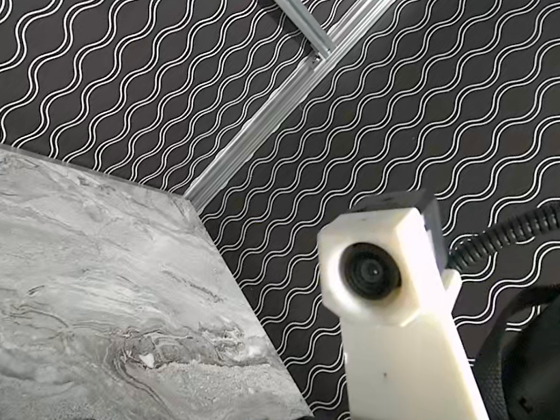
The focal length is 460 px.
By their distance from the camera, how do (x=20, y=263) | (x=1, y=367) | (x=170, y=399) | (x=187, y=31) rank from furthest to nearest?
(x=187, y=31) > (x=170, y=399) > (x=20, y=263) > (x=1, y=367)

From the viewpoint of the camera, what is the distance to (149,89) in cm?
71.2

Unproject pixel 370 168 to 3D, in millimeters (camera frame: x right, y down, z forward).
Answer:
(156, -70, 795)

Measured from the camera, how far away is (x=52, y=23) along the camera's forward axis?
56.1cm

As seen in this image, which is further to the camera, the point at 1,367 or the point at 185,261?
the point at 185,261

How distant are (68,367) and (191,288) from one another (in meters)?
0.267

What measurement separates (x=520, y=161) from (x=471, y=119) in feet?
0.315

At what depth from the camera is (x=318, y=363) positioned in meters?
0.794

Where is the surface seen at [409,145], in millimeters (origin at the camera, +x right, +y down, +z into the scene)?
(215, -103, 762)

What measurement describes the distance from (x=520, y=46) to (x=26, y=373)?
0.752 meters

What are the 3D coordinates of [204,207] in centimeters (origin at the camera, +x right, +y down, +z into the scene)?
(-16.2, -0.8, 97.2)

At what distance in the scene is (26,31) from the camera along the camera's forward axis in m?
0.549

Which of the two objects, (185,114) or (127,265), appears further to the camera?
(185,114)

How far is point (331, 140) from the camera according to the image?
2.773 ft

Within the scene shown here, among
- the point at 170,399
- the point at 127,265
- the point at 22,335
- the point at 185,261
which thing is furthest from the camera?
the point at 185,261

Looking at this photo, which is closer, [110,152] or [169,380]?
[169,380]

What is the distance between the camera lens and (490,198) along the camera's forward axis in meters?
0.685

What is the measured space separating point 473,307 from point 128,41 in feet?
2.004

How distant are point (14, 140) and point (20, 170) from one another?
7.5cm

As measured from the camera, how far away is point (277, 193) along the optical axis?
2.926ft

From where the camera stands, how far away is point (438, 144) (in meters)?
0.738

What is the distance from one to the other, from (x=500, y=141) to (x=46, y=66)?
25.60 inches

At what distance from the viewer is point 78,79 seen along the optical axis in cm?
63.3
